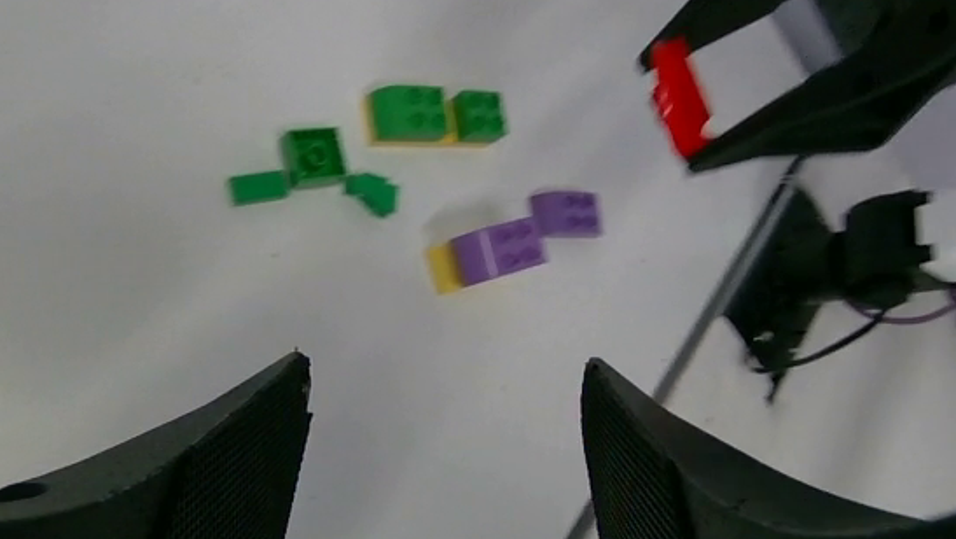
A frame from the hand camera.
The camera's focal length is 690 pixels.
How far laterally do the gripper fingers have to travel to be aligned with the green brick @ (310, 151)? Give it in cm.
left: 9.3 cm

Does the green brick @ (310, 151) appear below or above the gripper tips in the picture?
above

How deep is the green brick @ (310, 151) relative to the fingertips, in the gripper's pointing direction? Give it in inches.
roughly 9.5 in

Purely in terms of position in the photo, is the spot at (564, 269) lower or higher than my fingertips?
higher

